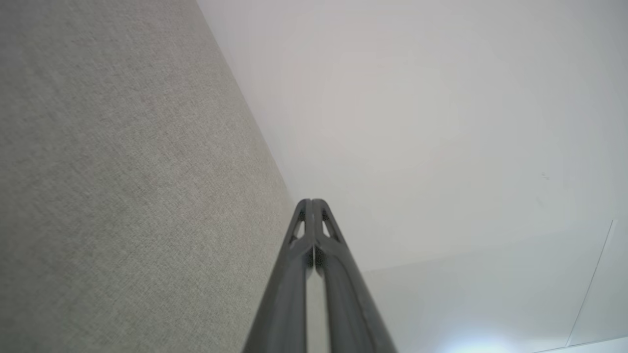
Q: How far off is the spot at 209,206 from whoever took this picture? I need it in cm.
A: I'd estimate 24.1 cm.
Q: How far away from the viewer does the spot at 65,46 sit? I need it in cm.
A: Close to 15.8 cm.
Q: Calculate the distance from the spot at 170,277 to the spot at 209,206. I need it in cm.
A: I get 7.3 cm.
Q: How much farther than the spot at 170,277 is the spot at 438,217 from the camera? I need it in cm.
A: The spot at 438,217 sits 48.7 cm further back.
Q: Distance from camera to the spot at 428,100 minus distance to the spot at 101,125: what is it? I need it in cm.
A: By about 35.7 cm.
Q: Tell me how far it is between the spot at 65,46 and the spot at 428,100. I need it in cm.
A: About 55.8 cm, straight-line.
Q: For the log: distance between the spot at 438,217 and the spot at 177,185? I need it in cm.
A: Estimated: 66.6 cm.
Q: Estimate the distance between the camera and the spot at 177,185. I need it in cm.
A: Depth: 21.3 cm.
